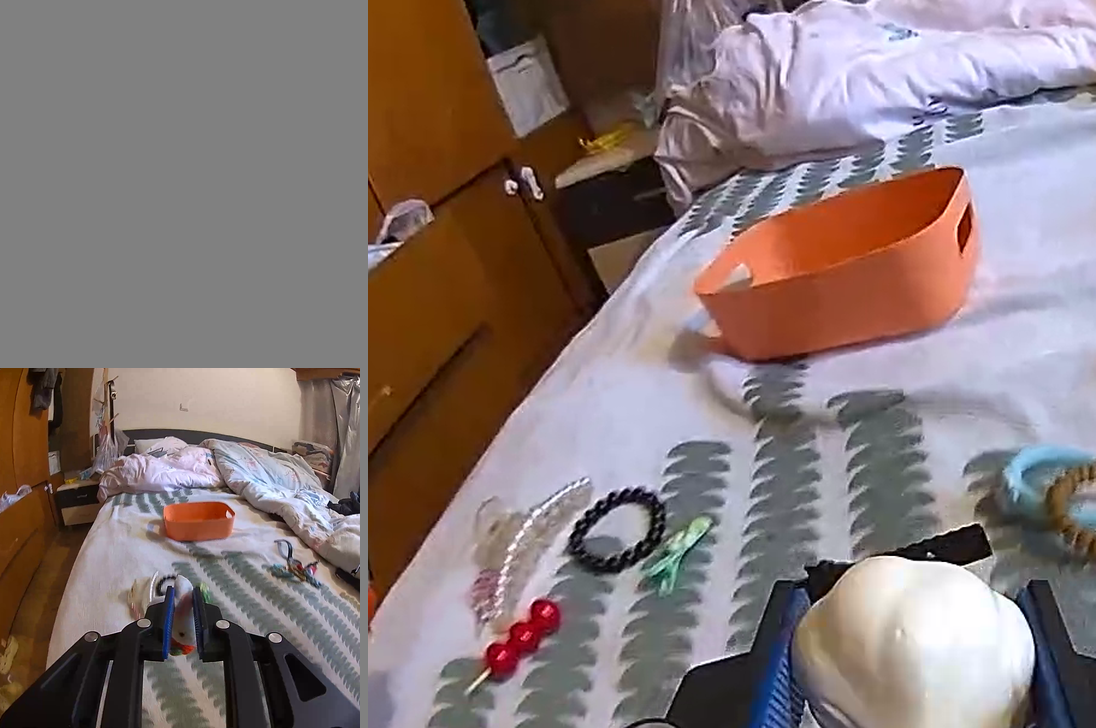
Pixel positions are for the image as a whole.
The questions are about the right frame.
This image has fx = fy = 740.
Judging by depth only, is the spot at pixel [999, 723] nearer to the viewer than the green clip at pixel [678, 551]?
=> Yes
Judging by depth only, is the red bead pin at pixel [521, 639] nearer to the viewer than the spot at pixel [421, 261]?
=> Yes
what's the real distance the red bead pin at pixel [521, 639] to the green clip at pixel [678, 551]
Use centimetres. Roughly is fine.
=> Estimated: 10 centimetres.
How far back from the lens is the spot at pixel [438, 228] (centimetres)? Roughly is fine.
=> The spot at pixel [438, 228] sits about 124 centimetres away.
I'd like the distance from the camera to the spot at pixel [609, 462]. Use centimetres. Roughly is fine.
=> It's roughly 50 centimetres from the lens.
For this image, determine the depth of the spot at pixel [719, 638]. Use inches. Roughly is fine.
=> Roughly 13 inches from the viewpoint.
